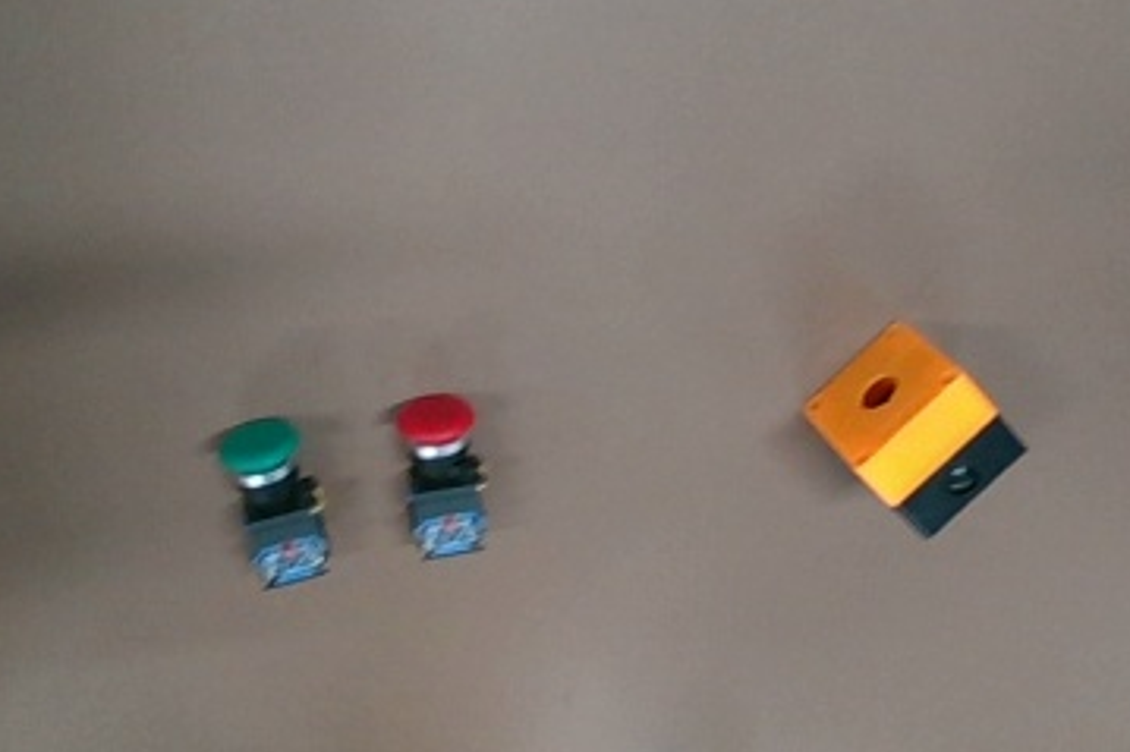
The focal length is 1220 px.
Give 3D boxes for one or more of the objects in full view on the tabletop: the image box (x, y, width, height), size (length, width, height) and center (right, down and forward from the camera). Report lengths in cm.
1. green push button: [217, 418, 85, 63], [3.6, 1.6, 3.3], [-14.6, 3.3, 59.2] cm
2. red push button: [397, 393, 78, 57], [3.5, 1.7, 3.1], [-6.4, 2.0, 60.6] cm
3. orange and black box: [806, 321, 220, 214], [7.4, 6.9, 7.7], [17.9, 2.3, 63.5] cm

